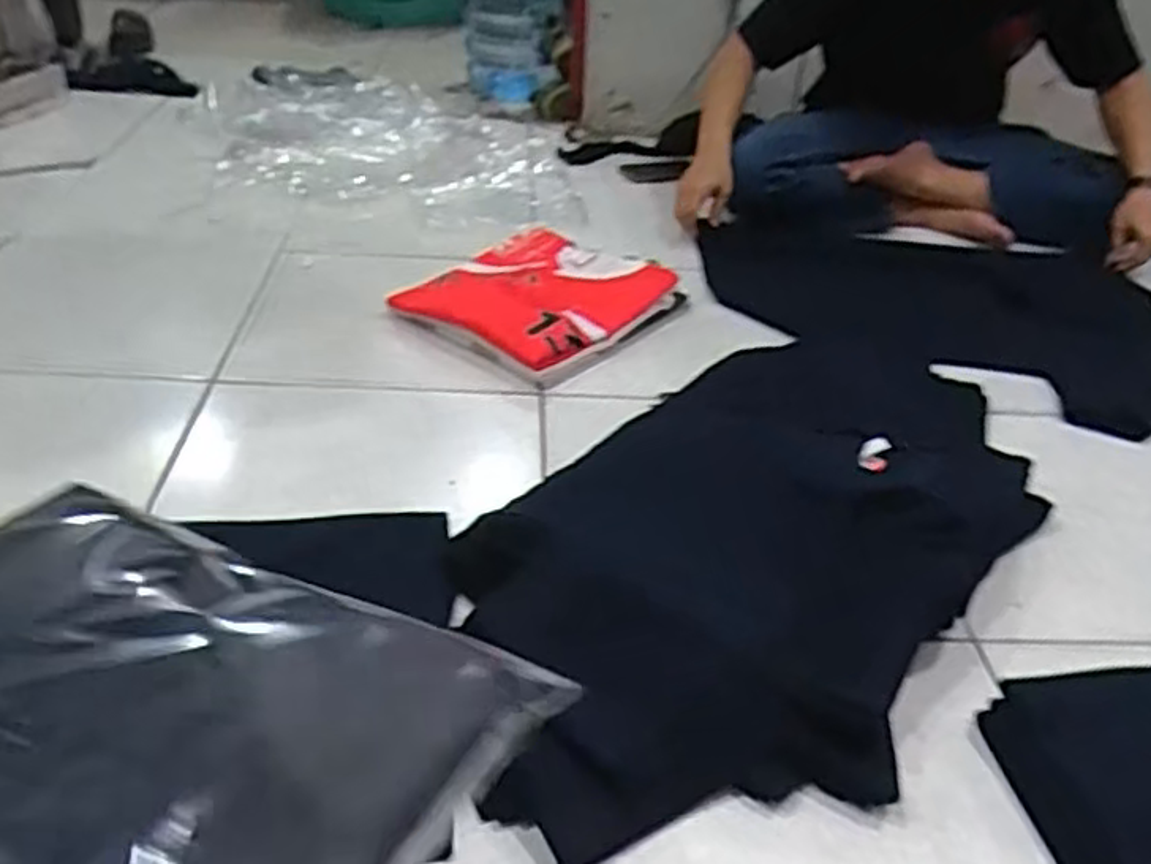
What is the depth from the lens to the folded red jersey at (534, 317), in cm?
135.3
